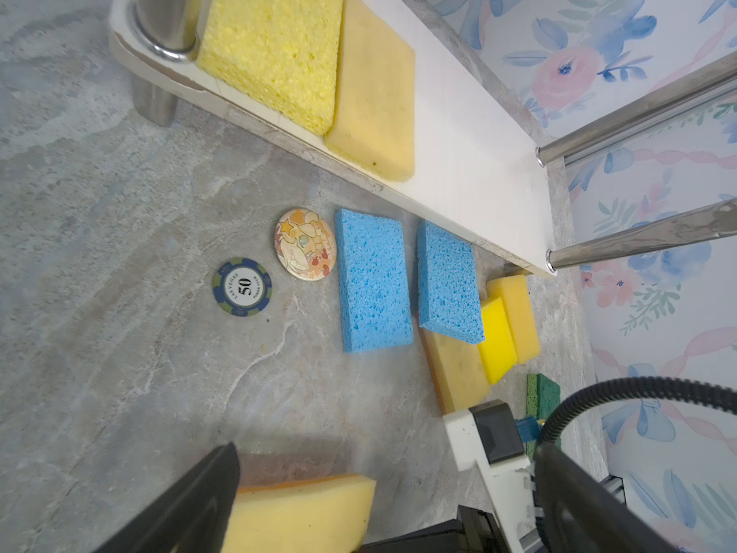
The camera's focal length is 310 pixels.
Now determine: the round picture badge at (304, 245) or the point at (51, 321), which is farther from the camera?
round picture badge at (304, 245)
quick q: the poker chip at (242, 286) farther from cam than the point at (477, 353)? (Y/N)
N
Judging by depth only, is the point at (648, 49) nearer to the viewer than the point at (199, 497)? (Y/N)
N
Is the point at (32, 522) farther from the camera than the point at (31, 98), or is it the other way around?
point at (31, 98)
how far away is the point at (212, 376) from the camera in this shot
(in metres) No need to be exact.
0.21
